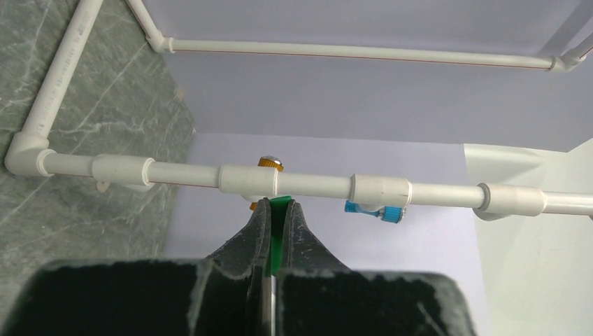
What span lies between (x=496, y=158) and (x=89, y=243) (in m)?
1.129

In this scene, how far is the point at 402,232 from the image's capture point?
85.6 cm

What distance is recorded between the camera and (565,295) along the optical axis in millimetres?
850

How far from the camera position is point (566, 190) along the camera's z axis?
0.956 meters

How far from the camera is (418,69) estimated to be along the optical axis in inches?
27.81

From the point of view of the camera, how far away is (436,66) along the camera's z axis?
69.1cm

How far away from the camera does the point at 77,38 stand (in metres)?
0.423

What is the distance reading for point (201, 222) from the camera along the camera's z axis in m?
0.866

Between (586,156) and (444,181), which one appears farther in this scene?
(586,156)

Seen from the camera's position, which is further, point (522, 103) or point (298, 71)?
point (522, 103)

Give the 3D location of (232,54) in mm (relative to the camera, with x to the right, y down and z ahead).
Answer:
(-148, -268, 702)

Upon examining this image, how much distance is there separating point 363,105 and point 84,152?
653 mm

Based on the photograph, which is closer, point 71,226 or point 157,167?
point 157,167

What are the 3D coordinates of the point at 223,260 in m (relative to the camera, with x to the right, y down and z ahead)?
(-0.018, 0.022, 0.075)

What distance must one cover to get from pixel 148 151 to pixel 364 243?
603 millimetres

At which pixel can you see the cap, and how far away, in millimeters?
(280, 210), 123 millimeters

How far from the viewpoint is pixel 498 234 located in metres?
0.907

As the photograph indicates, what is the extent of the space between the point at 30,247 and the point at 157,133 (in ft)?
1.246
